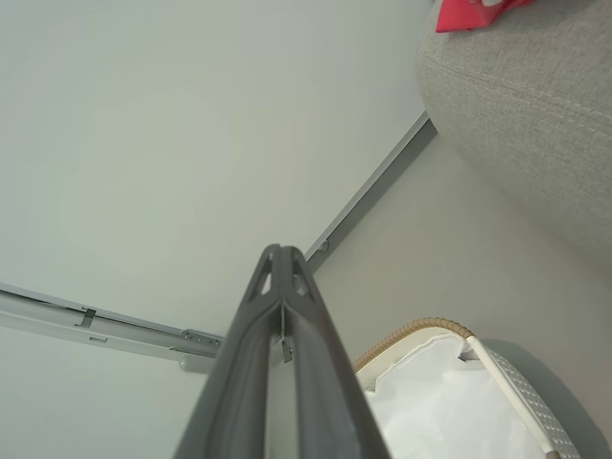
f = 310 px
> So how far away from us is the surface at column 487, row 252 in this picture (cm)? Use a full sentence.
The surface at column 487, row 252 lies at roughly 53.8 cm from the camera.
> So how far away from us is the surface at column 344, row 192 in this picture (cm)? Use a full sentence.
The surface at column 344, row 192 lies at roughly 73.7 cm from the camera.
> So how far away from us is the surface at column 510, row 208 in this picture (cm)? Use a full sentence.
The surface at column 510, row 208 lies at roughly 53.3 cm from the camera.
> So how far away from us is the surface at column 217, row 231 in this picture (cm)? Use a full sentence.
The surface at column 217, row 231 lies at roughly 71.4 cm from the camera.
